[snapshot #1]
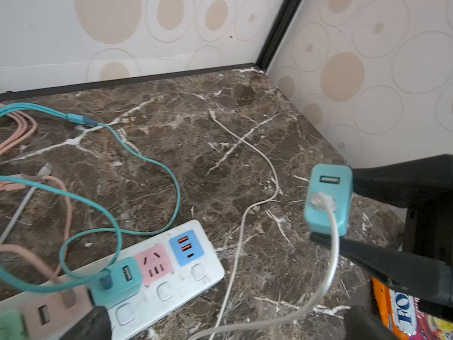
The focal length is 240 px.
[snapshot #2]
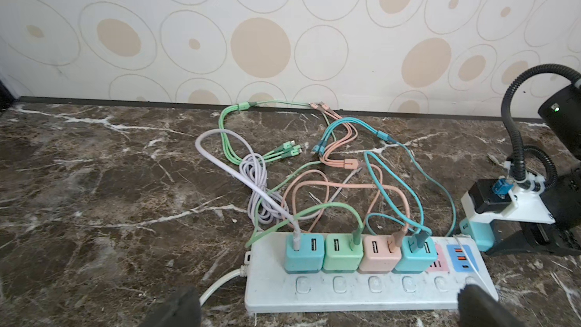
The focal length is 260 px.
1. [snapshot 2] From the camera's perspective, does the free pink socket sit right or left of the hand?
Right
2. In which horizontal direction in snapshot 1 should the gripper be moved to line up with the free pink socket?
Left
